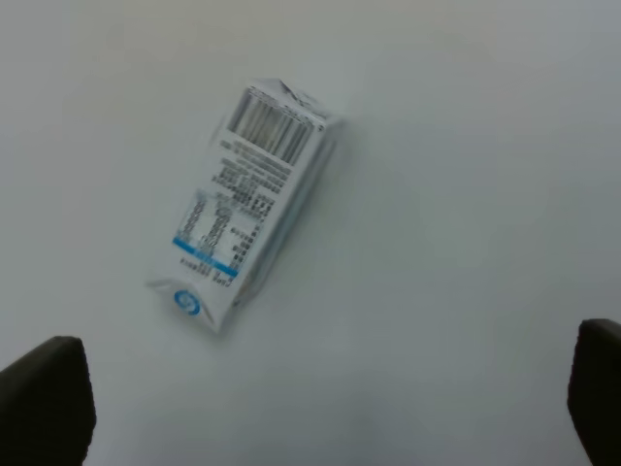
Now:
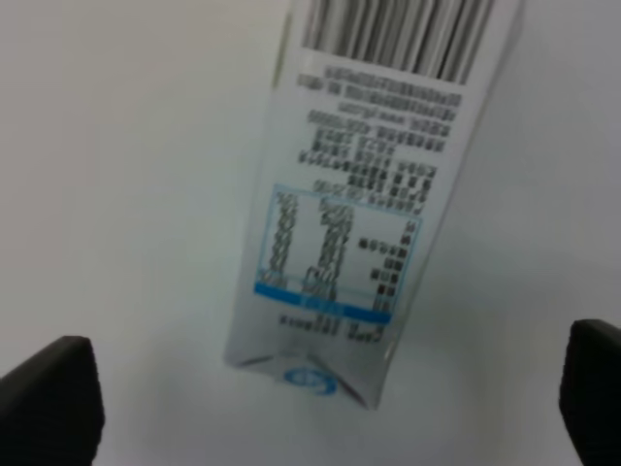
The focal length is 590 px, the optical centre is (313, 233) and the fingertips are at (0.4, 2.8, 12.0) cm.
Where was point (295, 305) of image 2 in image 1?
[191, 254]
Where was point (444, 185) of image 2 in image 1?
[277, 211]
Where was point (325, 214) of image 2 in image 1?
[218, 209]
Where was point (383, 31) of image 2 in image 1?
[263, 132]
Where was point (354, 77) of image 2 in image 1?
[246, 148]
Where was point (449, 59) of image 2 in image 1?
[288, 153]
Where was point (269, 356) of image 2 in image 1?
[169, 281]
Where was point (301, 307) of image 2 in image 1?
[193, 256]
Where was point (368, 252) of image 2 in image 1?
[234, 235]
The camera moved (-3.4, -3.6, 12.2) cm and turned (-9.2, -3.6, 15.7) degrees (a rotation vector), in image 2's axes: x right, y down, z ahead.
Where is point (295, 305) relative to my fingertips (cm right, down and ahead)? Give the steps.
Same point in image 1: (191, 254)
Lens distortion: small
Corrected for the turn = (191, 254) rotated by (9.2, 3.6, -15.7) degrees = (226, 187)
Disparity in y = 187 − 305 = -118 px
Pixels from centre = 187 − 233 = -46 px
Depth = (focal length × move down − pixels from centre × move ahead) / disparity = (590 × (-3.6) − (-46) × 12.2) / (-118) = (-2124 − (-561.2)) / (-118) = -1562.8 / (-118) = 13.2 cm
Right of the camera = (x − centre x) × depth / focal length = (295 − 313) × 13.2 / 590 = -0.4 cm
Down from the camera = (y − centre y) × depth / focal length = (305 − 233) × 13.2 / 590 = 1.6 cm
Offset = (right, down, depth) − fingertips = (-0.4, 1.6, 13.2) − (0.4, 2.8, 12.0) = (-0.8, -1.2, 1.2) cm
Is that point where the fingertips would close? no
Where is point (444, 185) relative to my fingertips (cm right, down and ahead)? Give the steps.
Same point in image 1: (277, 211)
Lens distortion: small
Corrected for the turn = (277, 211) rotated by (9.2, 3.6, -15.7) degrees = (296, 122)
Disparity in x = 296 − 444 = -148 px
Pixels from centre = 296 − 313 = -17 px
Depth = (focal length × move right − pixels from centre × move ahead) / disparity = (590 × (-3.4) − (-17) × 12.2) / (-148) = (-2006 − (-207.4)) / (-148) = -1798.6 / (-148) = 12.2 cm
Right of the camera = (x − centre x) × depth / focal length = (444 − 313) × 12.2 / 590 = 2.7 cm
Down from the camera = (y − centre y) × depth / focal length = (185 − 233) × 12.2 / 590 = -1.0 cm
Offset = (right, down, depth) − fingertips = (2.7, -1.0, 12.2) − (0.4, 2.8, 12.0) = (2.3, -3.8, 0.2) cm
Is that point where the fingertips would close? no
